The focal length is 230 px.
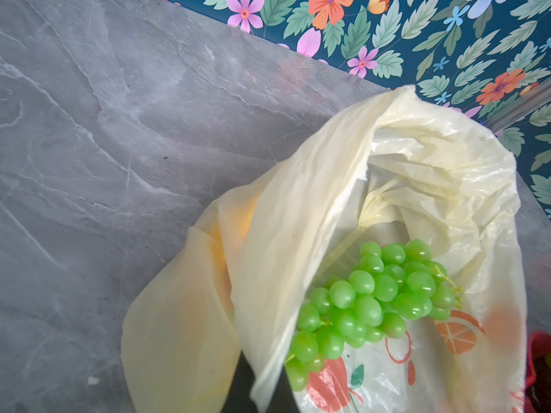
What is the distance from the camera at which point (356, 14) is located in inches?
15.33

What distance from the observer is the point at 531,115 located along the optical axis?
0.62m

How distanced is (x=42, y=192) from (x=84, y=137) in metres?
0.05

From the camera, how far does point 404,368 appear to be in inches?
8.36

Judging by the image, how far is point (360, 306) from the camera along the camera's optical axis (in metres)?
0.17

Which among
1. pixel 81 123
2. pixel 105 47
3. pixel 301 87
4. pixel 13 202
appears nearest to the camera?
pixel 13 202

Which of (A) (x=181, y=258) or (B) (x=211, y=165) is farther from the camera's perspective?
(B) (x=211, y=165)

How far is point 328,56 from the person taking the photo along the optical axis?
1.451 feet

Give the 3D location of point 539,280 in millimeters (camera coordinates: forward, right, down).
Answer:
(386, 419, 110)

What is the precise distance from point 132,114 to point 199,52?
13.4cm

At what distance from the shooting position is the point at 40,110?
17.6cm

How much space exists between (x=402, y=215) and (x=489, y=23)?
44.7cm

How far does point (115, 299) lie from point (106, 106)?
16.0cm

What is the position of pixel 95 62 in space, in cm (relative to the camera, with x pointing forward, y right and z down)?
(21.7, -17.5, -13.2)

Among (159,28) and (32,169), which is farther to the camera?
(159,28)

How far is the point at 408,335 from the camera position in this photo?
0.23 metres

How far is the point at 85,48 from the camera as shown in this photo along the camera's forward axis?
0.22 meters

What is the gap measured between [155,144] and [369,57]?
44.0 centimetres

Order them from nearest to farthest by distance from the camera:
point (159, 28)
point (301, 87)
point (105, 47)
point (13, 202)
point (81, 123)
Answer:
point (13, 202) → point (81, 123) → point (105, 47) → point (159, 28) → point (301, 87)

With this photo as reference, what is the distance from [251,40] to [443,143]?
12.02 inches

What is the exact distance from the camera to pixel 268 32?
38.8 centimetres

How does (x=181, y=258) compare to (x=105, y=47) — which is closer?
(x=181, y=258)

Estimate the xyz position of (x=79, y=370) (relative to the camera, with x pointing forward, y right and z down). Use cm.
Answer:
(12.5, -11.1, 8.6)
